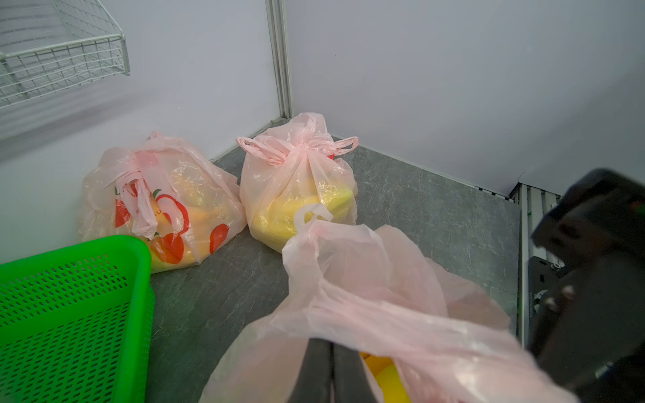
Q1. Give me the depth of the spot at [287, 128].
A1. The camera is 39.5 cm from the spot at [287, 128].

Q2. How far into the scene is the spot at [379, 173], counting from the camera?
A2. Its depth is about 58.6 cm.

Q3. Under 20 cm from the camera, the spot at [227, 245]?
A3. no

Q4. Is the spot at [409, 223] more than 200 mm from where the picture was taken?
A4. yes

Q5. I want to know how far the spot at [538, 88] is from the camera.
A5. I'd say 45.4 cm.

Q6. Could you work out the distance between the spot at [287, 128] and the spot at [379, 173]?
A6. Around 28.7 cm, point to point.

